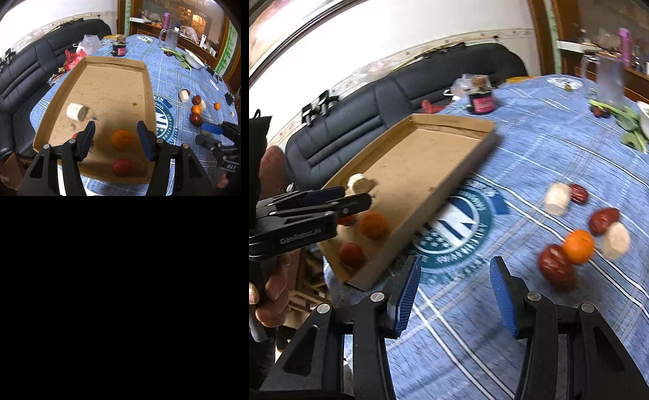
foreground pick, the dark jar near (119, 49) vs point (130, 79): point (130, 79)
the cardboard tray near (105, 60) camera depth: 280 millimetres
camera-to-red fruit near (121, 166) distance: 108 millimetres
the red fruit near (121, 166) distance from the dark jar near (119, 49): 373 millimetres
